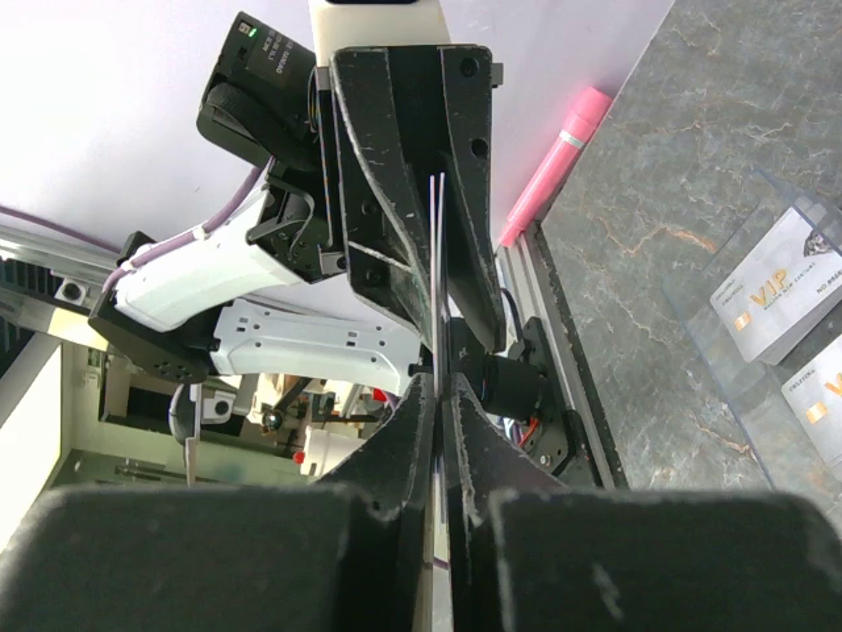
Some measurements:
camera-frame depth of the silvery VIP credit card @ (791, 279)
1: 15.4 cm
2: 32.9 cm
2
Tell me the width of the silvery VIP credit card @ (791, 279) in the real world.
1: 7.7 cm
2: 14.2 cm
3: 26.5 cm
1
